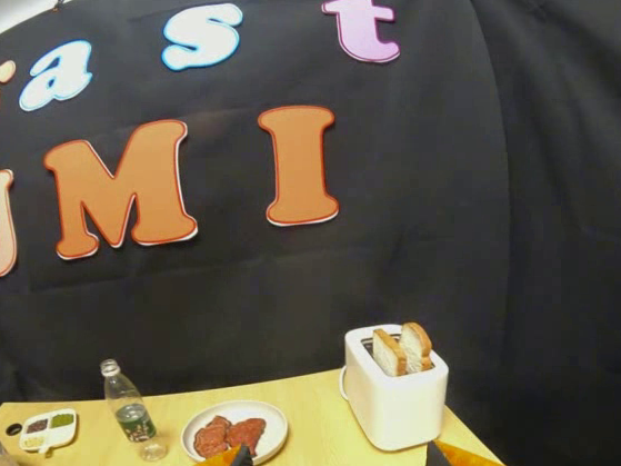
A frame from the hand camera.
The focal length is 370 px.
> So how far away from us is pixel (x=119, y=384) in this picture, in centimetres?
45.9 cm
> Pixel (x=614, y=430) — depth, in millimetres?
403 mm
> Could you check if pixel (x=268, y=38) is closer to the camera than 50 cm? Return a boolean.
false
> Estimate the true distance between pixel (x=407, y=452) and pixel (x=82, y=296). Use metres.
0.782 m
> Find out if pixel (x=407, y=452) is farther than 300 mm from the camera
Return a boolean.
true
